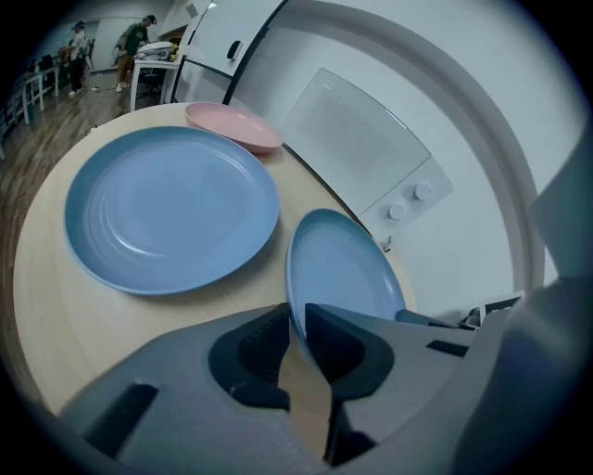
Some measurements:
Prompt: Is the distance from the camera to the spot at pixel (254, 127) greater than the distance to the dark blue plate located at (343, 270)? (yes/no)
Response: yes

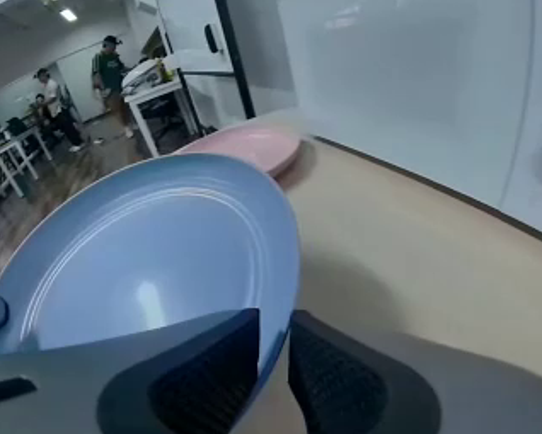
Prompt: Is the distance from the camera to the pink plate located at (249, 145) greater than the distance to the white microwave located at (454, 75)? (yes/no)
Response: yes

